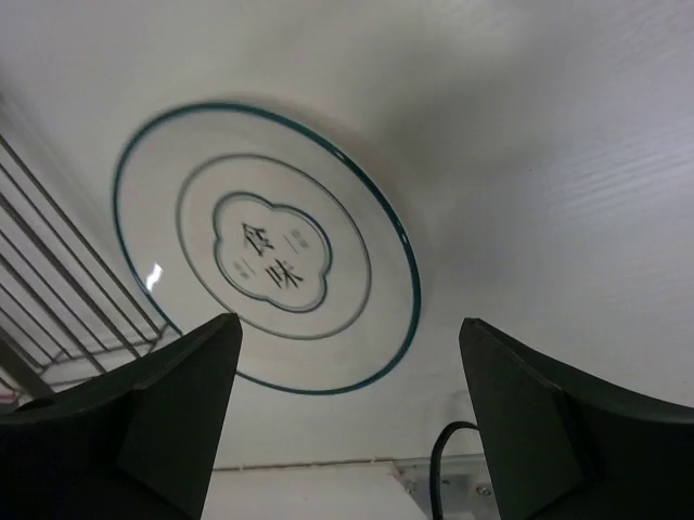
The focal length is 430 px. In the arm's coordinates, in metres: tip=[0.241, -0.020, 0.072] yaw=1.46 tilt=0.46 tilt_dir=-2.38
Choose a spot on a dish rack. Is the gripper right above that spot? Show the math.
Dish rack: at (73, 324)
Where the gripper would land: (410, 218)
Gap right in the picture: about -0.299 m
Gap up in the picture: about -0.152 m
Picture right, in the arm's axes = (cos(yaw), sin(yaw)) = (cos(1.46), sin(1.46)) = (0.111, 0.994)
Picture up, in the arm's axes = (-sin(yaw), cos(yaw)) = (-0.994, 0.111)
Move = gap right * picture right + gap up * picture up = -0.299 * (0.111, 0.994) + (-0.152) * (-0.994, 0.111) = (0.118, -0.314) m
New position = tip + move = (0.241, -0.020) + (0.118, -0.314) = (0.359, -0.334) m
Length of the move = sqrt(0.118^2 + (-0.314)^2) = 0.335 m
Lined up (within 0.02 m)? 0.335 >= 0.02, so no
